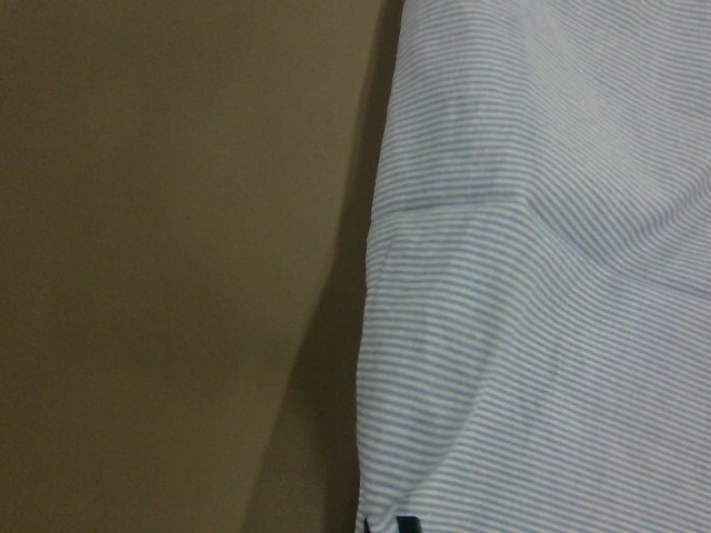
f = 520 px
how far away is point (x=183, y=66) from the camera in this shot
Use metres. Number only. 0.200
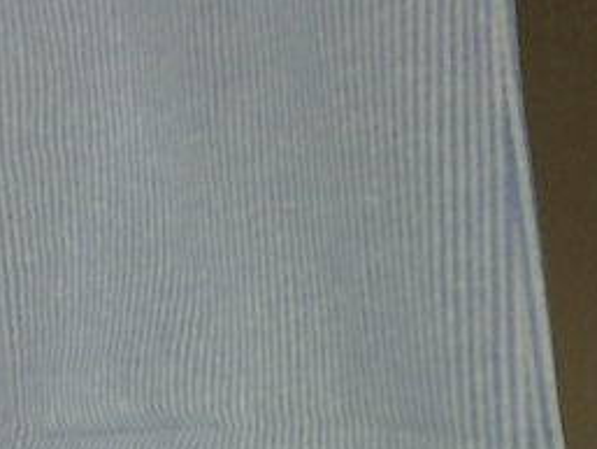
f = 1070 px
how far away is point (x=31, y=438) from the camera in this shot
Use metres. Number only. 0.296
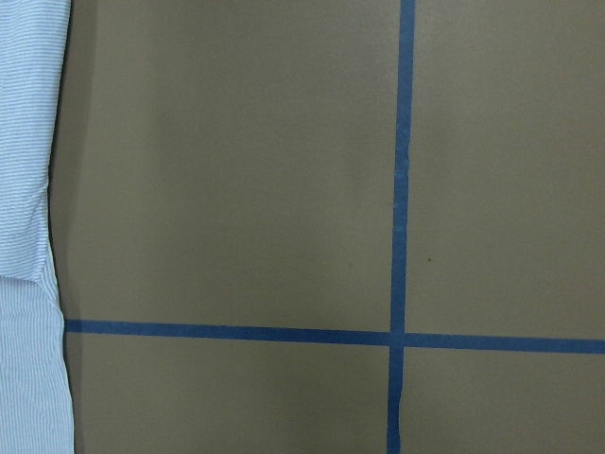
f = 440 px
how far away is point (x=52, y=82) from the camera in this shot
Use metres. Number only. 0.310
